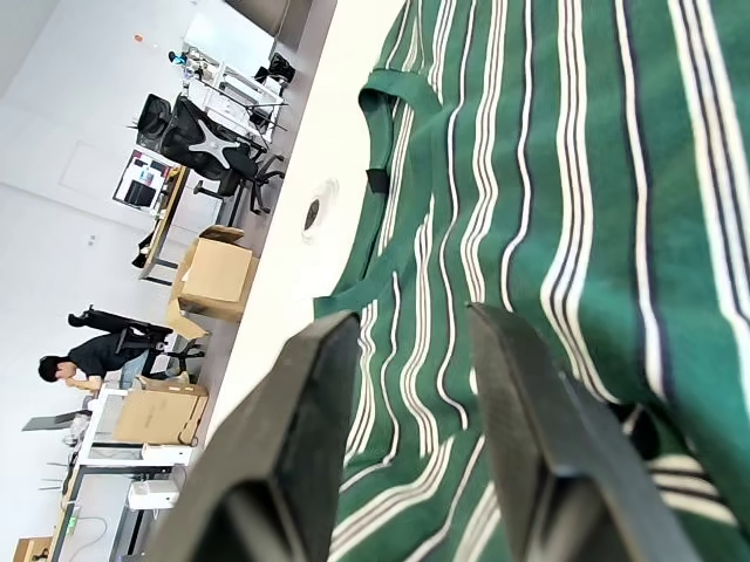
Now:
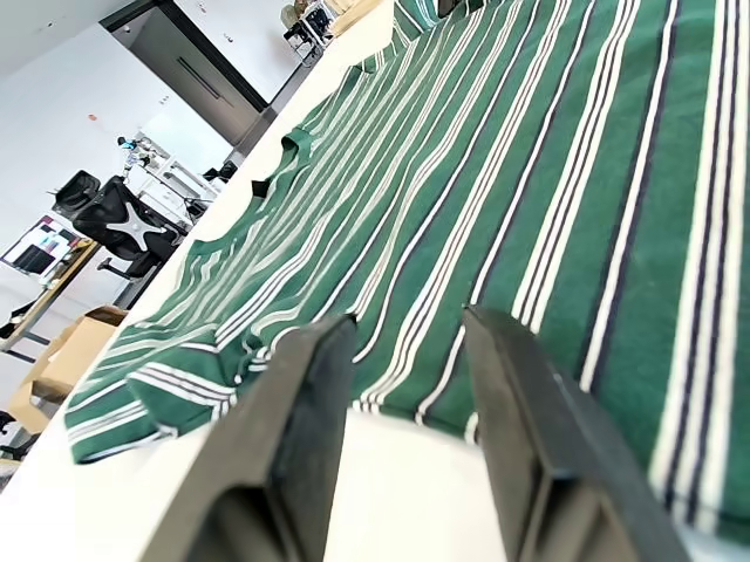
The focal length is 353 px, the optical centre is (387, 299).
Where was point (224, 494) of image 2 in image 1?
on the gripper
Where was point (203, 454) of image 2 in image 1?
on the gripper
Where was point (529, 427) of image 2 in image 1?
on the gripper
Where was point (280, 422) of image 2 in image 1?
on the gripper
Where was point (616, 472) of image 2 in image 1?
on the gripper
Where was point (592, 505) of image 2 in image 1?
on the gripper
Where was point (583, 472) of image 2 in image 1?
on the gripper
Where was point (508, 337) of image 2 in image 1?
on the gripper
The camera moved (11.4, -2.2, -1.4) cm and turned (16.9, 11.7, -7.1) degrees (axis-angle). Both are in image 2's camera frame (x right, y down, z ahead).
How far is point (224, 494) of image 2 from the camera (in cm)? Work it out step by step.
In image 1: it moves with the camera, so can't triangulate
Depth by eye: about 4.6 cm
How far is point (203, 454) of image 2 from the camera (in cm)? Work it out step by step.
In image 1: it moves with the camera, so can't triangulate
Depth by eye: about 5.3 cm
